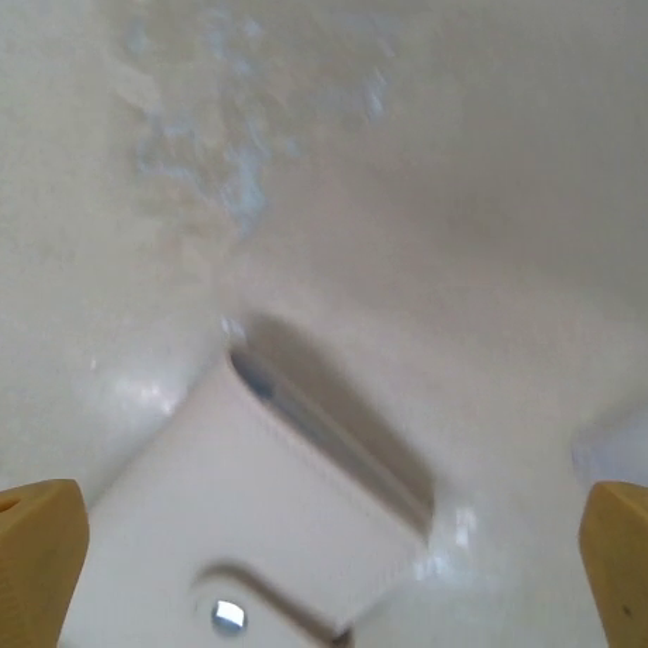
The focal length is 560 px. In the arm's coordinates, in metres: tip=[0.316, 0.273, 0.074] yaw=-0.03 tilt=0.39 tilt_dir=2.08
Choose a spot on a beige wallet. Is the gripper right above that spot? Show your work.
Beige wallet: at (255, 507)
Spot straight below the gripper: (381, 400)
Error right in the picture ≈ -0.030 m
Error up in the picture ≈ -0.026 m
Picture right, in the arm's axes = (cos(yaw), sin(yaw)) = (cos(-0.03), sin(-0.03)) = (1.000, -0.030)
Picture up, in the arm's axes = (-sin(yaw), cos(yaw)) = (0.030, 1.000)
Move = error right × picture right + error up × picture up = -0.030 × (1.000, -0.030) + (-0.026) × (0.030, 1.000) = (-0.031, -0.025) m
New position = tip + move = (0.316, 0.273) + (-0.031, -0.025) = (0.285, 0.248) m
Distance to move = √((-0.031)² + (-0.025)²) = 0.040 m
Lined up (within 0.02 m)? 0.040 ≥ 0.02, so no
